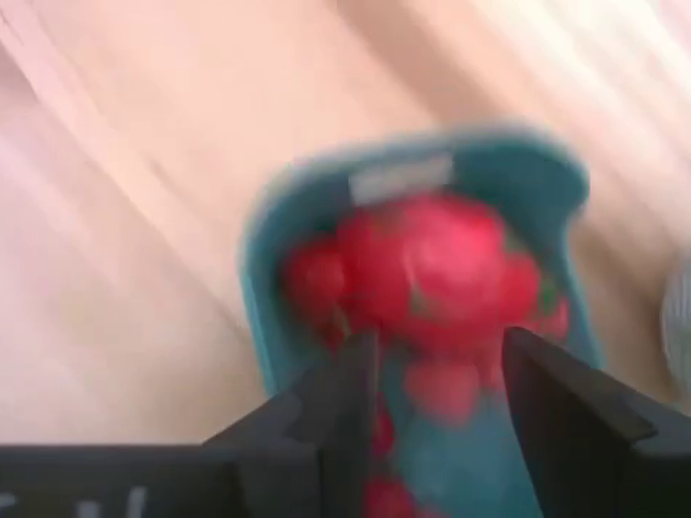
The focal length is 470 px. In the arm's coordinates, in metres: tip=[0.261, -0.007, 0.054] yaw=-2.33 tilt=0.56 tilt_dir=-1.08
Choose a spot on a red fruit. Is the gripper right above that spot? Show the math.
Red fruit: pixel (442, 382)
Going straight down, the gripper lands at: (417, 340)
Gap right in the picture ≈ 0.012 m
Gap up in the picture ≈ -0.014 m
Picture right, in the arm's axes = (cos(yaw), sin(yaw)) = (cos(-2.33), sin(-2.33)) = (-0.688, -0.725)
Picture up, in the arm's axes = (-sin(yaw), cos(yaw)) = (0.725, -0.688)
Move = gap right × picture right + gap up × picture up = 0.012 × (-0.688, -0.725) + (-0.014) × (0.725, -0.688) = (-0.018, 0.001) m
Goal = tip + move = (0.261, -0.007) + (-0.018, 0.001) = (0.243, -0.006) m
Distance to move = √((-0.018)² + 0.001²) = 0.018 m
Lined up (within 0.02 m)? 0.018 < 0.02, so yes
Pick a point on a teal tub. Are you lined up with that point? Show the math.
Teal tub: pixel (503, 166)
Going straight down, the gripper lands at: (417, 340)
Gap right in the picture ≈ 0.025 m
Gap up in the picture ≈ 0.054 m
Picture right, in the arm's axes = (cos(yaw), sin(yaw)) = (cos(-2.33), sin(-2.33)) = (-0.688, -0.725)
Picture up, in the arm's axes = (-sin(yaw), cos(yaw)) = (0.725, -0.688)
Move = gap right × picture right + gap up × picture up = 0.025 × (-0.688, -0.725) + 0.054 × (0.725, -0.688) = (0.022, -0.055) m
Goal = tip + move = (0.261, -0.007) + (0.022, -0.055) = (0.283, -0.062) m
Distance to move = √(0.022² + (-0.055)²) = 0.059 m
Lined up (within 0.02 m)? 0.059 ≥ 0.02, so no
